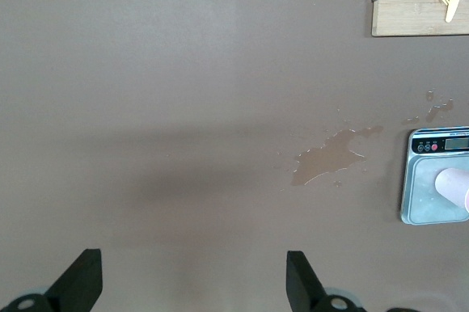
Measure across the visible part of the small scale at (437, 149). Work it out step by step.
True span ≈ 19.8 cm
Edges: (435, 128), (435, 223)
Apparent span = 223 - 128 = 95 px
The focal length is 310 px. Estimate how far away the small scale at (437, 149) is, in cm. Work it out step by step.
Distance from the camera = focal length × true span / apparent span = 310 × 19.8 / 95 = 64.6 cm
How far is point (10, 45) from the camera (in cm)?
51.9
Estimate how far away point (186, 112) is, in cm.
57.3
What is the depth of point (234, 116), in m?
0.583
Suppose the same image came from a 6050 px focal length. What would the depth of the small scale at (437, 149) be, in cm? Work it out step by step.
Distance from the camera = focal length × true span / apparent span = 6050 × 19.8 / 95 = 1260.9 cm
